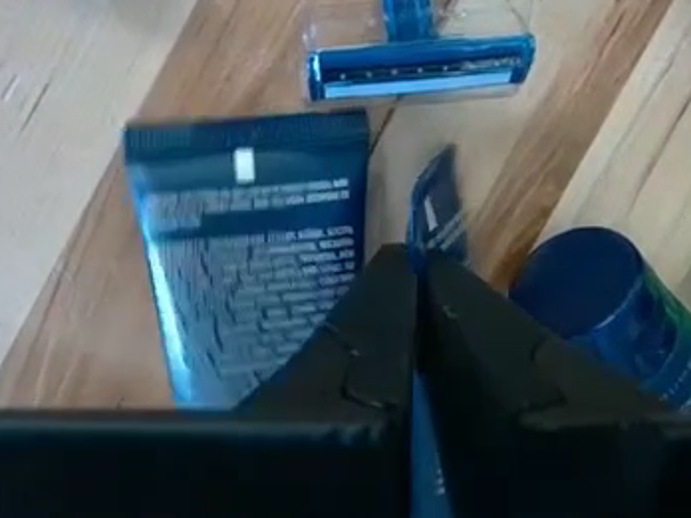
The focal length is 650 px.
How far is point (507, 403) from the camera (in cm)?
6.1
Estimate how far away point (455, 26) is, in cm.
12.9
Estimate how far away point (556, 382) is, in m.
0.063
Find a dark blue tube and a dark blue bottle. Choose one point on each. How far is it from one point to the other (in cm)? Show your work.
Dark blue tube: pixel (249, 260), depth ≈ 11.4 cm
Dark blue bottle: pixel (632, 332), depth ≈ 12.3 cm
Offset across the image ≈ 7.4 cm
Depth offset = 12.3 - 11.4 = 0.9 cm
Straight-line distance = sqrt(offset across the image^2 + depth offset^2) = sqrt(7.4^2 + 0.9^2) = 7.5 cm
